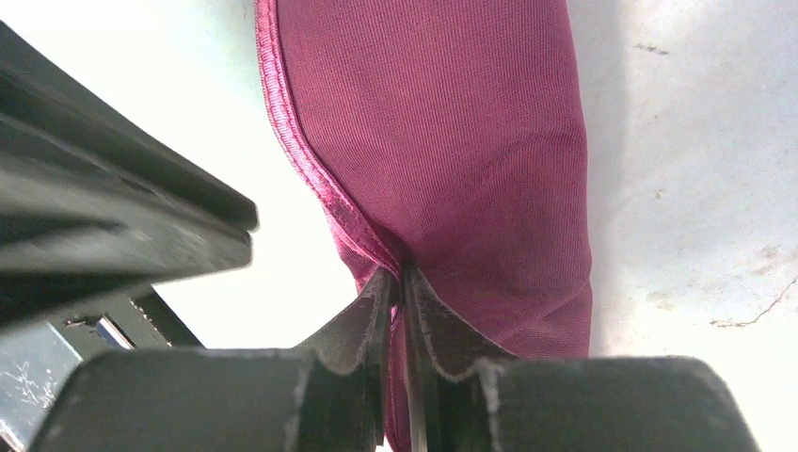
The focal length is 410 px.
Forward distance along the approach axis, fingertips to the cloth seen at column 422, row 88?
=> 12 millimeters
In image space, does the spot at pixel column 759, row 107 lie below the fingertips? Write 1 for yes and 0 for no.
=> 0
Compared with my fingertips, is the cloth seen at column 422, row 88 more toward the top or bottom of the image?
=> top
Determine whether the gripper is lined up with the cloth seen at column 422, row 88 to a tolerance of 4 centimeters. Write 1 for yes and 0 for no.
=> 0
